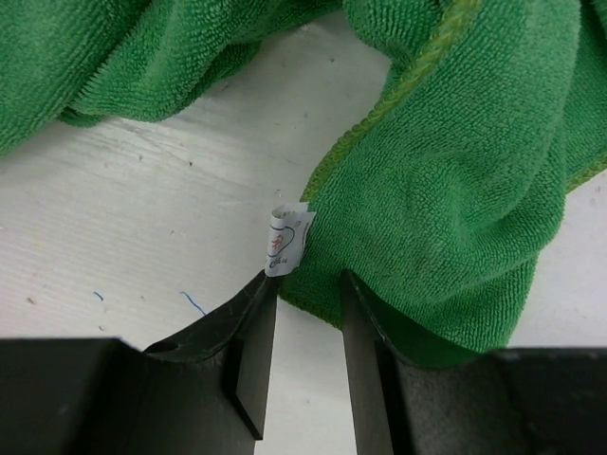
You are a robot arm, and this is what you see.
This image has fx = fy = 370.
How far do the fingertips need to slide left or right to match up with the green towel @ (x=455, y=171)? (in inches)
1.8 in right, more or less.
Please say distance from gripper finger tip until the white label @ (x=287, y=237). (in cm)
Around 2.6 cm, I'd say.
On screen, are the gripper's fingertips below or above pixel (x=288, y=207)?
The gripper's fingertips appear below pixel (x=288, y=207) in the picture.
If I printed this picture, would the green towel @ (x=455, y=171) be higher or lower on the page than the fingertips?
In the picture, the green towel @ (x=455, y=171) appears higher than the fingertips.
